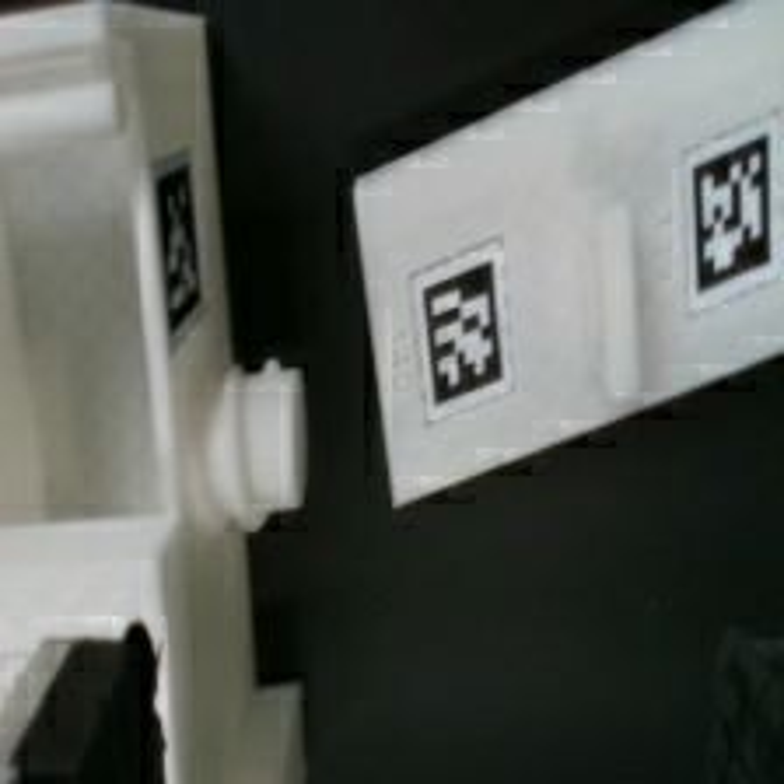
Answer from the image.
Prompt: width of the round white peg at (264,439) in cm?
Response: 2 cm.

Prompt: Give me the direct distance from the flat marker board at (561,299) to the round white peg at (264,439). Report lengths in cm.
Response: 8 cm.

